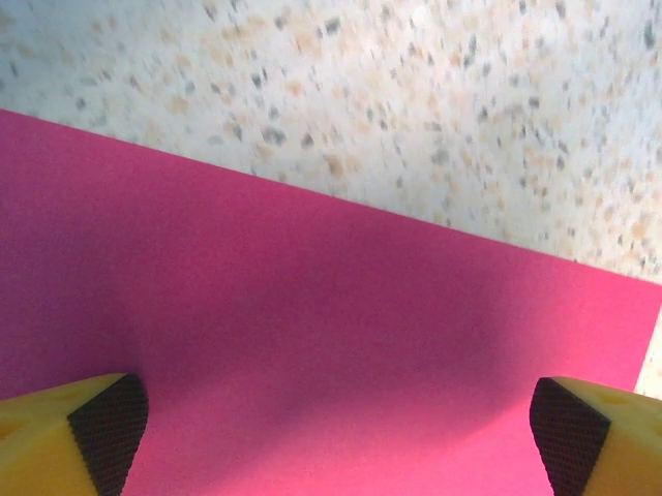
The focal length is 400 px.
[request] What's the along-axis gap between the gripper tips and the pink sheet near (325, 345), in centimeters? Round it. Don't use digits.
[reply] one centimetre
